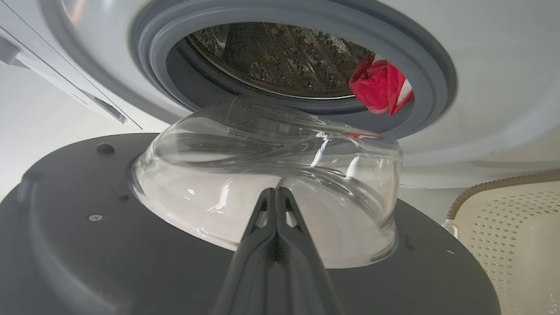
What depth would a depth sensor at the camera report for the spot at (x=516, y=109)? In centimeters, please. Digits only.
22.1
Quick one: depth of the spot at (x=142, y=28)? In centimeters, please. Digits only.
19.8
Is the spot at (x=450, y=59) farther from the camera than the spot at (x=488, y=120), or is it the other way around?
spot at (x=488, y=120)
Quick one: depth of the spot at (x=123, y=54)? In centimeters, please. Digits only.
24.8
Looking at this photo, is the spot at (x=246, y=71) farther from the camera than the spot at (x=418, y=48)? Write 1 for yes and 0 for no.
1
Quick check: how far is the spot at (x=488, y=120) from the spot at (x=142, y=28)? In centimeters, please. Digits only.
34.0
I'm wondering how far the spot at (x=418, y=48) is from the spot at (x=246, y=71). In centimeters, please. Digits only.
29.8
